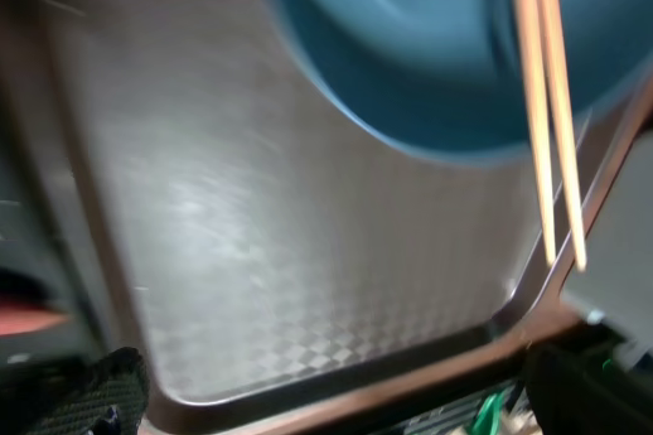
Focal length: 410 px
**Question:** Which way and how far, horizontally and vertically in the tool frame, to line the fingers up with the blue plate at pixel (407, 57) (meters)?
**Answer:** 0.033 to the right and 0.059 up

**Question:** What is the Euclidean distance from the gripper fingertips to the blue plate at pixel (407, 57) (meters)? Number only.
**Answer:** 0.136

